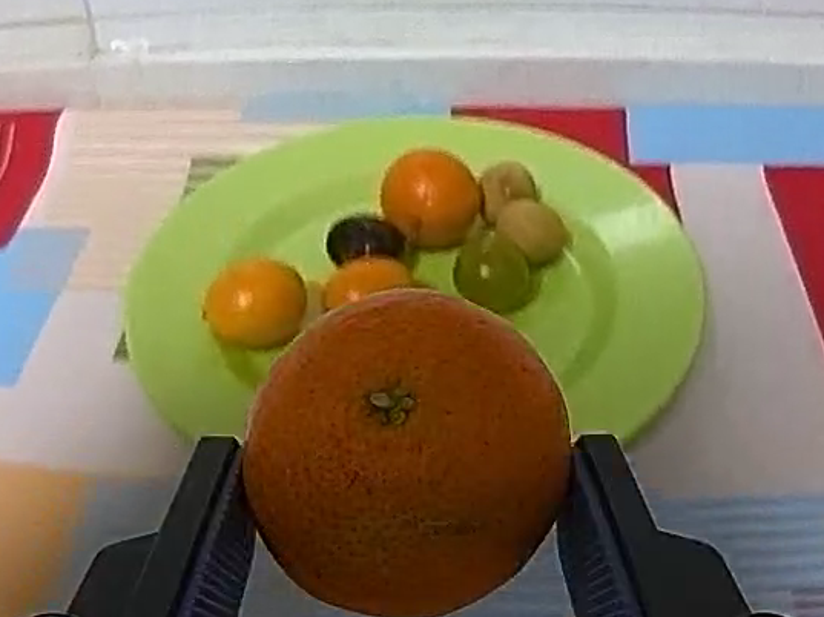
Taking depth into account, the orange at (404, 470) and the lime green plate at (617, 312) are 26.4 cm apart.
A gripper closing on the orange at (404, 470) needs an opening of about 3.9 cm.
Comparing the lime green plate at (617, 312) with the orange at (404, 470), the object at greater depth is the lime green plate.
